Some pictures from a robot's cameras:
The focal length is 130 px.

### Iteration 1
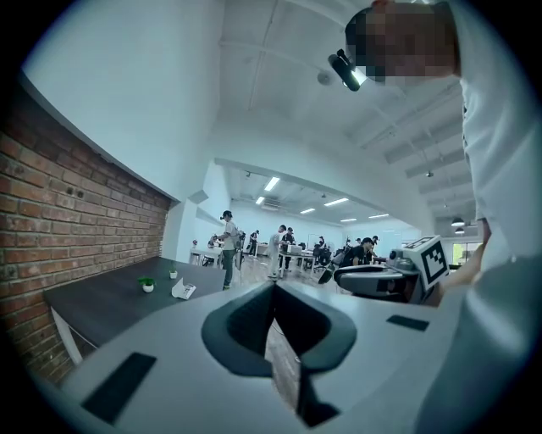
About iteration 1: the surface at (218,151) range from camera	157 centimeters
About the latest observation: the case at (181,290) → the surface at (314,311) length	88 centimeters

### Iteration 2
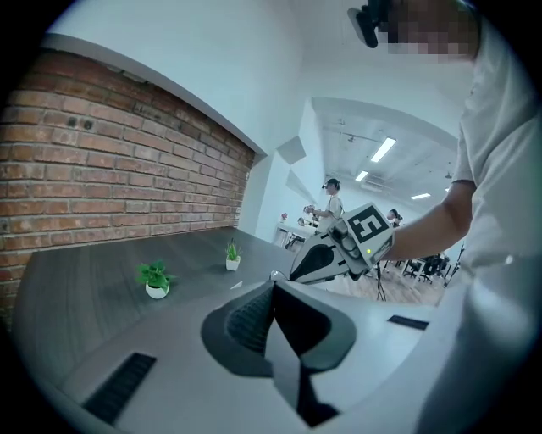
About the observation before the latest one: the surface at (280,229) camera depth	411 centimeters
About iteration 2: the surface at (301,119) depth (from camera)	85 centimeters
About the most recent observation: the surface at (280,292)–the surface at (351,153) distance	413 centimeters
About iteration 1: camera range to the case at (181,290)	62 centimeters
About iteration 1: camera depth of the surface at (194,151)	128 centimeters
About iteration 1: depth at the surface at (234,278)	287 centimeters
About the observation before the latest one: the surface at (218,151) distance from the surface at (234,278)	273 centimeters
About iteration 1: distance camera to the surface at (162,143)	70 centimeters
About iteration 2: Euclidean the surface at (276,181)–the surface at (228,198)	46 centimeters
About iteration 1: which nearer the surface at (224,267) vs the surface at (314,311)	the surface at (314,311)
